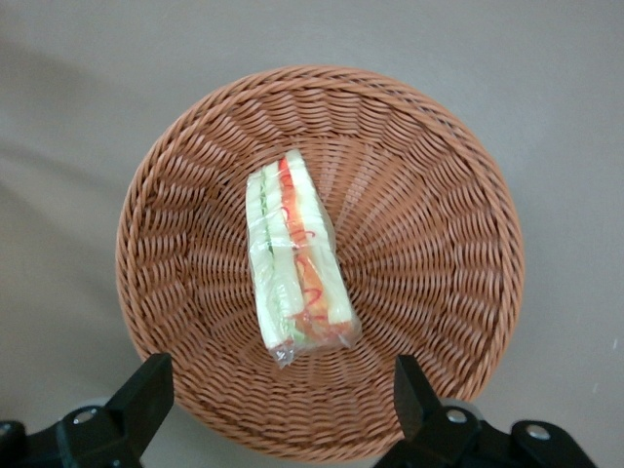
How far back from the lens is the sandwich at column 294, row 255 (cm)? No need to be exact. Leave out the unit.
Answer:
22
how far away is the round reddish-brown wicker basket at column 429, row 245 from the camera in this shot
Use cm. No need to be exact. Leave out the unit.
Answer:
30
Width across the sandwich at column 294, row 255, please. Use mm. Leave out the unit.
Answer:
54
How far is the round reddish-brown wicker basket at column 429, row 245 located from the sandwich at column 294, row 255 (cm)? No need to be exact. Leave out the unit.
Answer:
13
